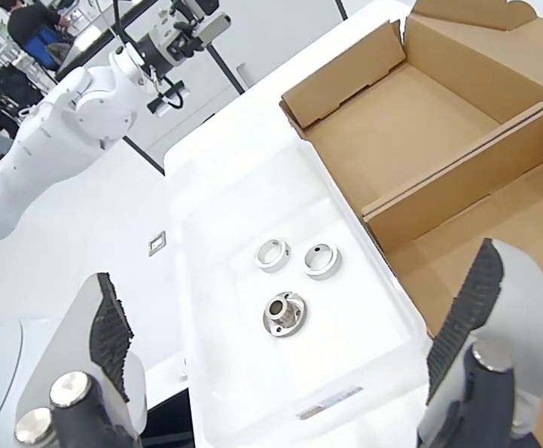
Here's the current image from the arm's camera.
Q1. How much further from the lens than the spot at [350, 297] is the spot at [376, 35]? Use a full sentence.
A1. Taking the spot at [350, 297] as the reference, the spot at [376, 35] is farther away by 17.1 cm.

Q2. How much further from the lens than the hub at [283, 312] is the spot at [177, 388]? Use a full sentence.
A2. Taking the hub at [283, 312] as the reference, the spot at [177, 388] is farther away by 46.4 cm.

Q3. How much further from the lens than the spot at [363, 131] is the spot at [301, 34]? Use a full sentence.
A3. Taking the spot at [363, 131] as the reference, the spot at [301, 34] is farther away by 52.5 cm.

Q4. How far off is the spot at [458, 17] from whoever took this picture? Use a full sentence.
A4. The distance between the lens and the spot at [458, 17] is 56.8 cm.

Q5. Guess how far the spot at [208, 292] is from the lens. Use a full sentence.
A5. Seen from the camera, the spot at [208, 292] lies at a depth of 52.4 cm.

